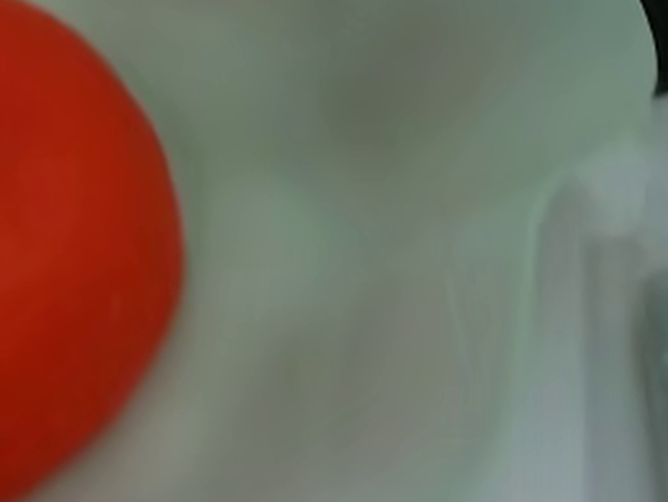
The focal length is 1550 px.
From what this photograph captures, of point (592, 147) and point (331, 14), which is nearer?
point (592, 147)

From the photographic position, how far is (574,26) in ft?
0.729

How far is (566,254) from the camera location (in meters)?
0.259

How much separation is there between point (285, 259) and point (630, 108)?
7.1 centimetres

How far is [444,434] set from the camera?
185 mm

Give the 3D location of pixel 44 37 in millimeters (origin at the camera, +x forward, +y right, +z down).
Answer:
(232, -42, -32)

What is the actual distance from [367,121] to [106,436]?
6.6 cm

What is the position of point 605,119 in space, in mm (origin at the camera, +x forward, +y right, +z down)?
(206, 36, -18)

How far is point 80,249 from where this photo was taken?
0.216 meters

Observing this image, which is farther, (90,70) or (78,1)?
(78,1)

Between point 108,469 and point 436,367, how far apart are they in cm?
6.4

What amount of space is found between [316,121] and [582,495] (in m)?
0.078

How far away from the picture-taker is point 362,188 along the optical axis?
0.254 meters

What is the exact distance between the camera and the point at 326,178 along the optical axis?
0.857 ft

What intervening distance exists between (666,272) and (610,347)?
0.057 ft

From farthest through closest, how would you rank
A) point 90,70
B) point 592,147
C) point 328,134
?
point 328,134 → point 90,70 → point 592,147

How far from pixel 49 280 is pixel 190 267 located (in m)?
0.046

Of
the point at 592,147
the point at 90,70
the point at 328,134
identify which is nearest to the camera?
the point at 592,147

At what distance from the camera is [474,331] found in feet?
0.627

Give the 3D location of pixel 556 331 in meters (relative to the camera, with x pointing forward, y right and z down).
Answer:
(0.251, 0.036, 0.013)

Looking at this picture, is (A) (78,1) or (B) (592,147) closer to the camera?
(B) (592,147)

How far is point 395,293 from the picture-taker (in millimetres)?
216

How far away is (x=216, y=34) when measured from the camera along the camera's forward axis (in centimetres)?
28.2
